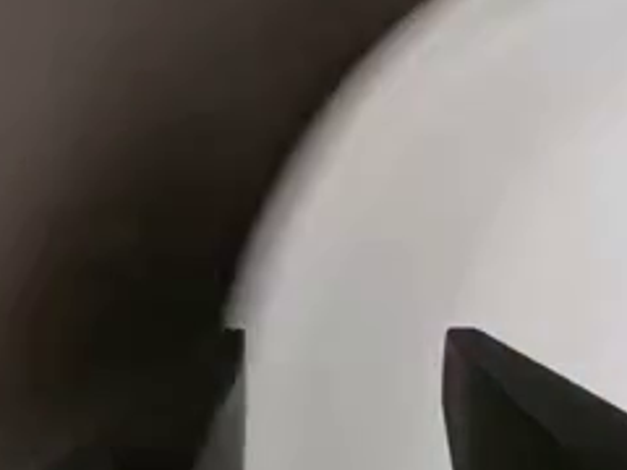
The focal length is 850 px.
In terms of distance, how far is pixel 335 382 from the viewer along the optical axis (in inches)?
5.72

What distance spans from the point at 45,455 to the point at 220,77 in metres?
0.073

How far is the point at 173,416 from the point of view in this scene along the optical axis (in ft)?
0.255

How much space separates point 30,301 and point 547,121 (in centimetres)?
9.7

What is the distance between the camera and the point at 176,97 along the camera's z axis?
0.147 metres

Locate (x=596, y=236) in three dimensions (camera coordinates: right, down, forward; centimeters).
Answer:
(5.4, 0.0, 16.5)

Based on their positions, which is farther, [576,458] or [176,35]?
[176,35]

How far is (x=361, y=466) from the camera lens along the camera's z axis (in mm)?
149

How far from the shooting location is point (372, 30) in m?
0.156

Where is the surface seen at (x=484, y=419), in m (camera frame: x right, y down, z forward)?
(0.018, 0.019, 0.091)

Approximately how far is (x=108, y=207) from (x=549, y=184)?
8.0cm

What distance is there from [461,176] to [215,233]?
0.147ft

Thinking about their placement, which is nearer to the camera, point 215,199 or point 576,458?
point 576,458

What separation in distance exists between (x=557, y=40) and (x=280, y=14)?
0.049 meters

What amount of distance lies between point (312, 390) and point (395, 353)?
0.017 metres

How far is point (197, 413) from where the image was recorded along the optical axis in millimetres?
78

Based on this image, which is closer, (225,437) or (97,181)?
(225,437)

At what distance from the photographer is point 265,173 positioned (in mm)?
152

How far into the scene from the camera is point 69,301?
0.145m

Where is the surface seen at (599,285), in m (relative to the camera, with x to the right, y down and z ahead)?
(0.054, 0.010, 0.165)

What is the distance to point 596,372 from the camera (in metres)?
0.164
